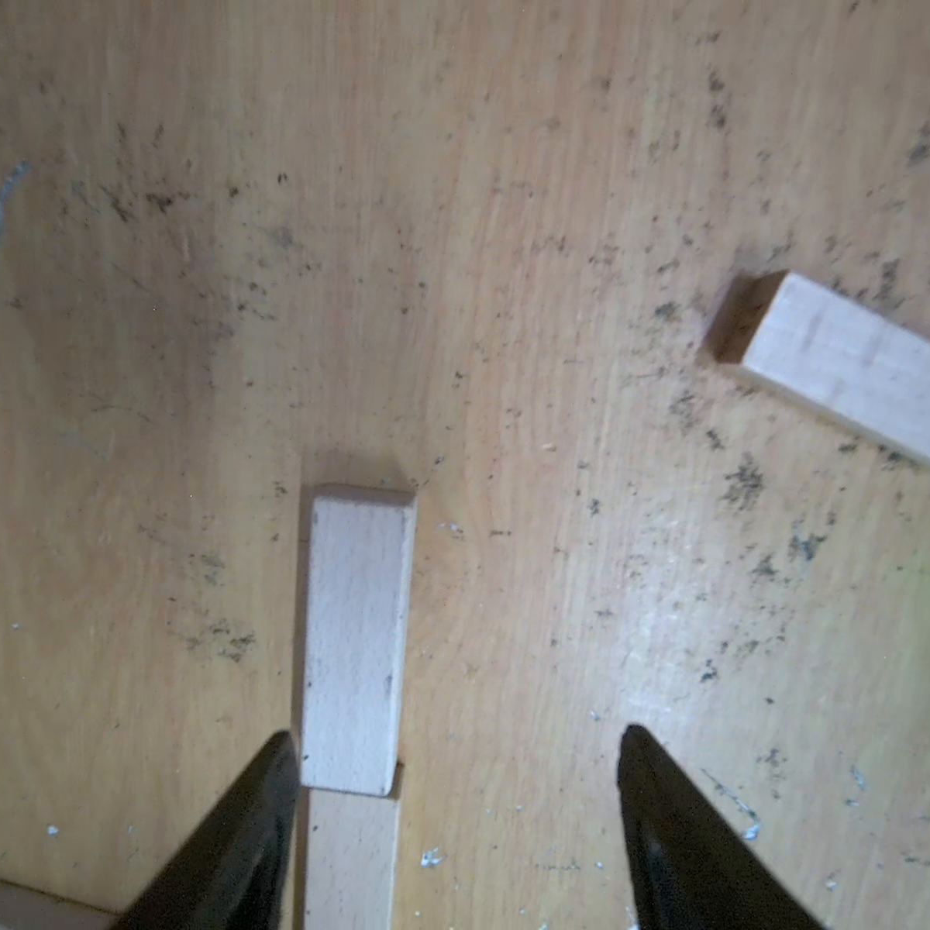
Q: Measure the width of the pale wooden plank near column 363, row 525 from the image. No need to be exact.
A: roughly 3 cm
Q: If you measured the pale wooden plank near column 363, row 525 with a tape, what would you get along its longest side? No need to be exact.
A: roughly 9 cm
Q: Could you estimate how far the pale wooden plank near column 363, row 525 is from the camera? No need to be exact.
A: roughly 15 cm
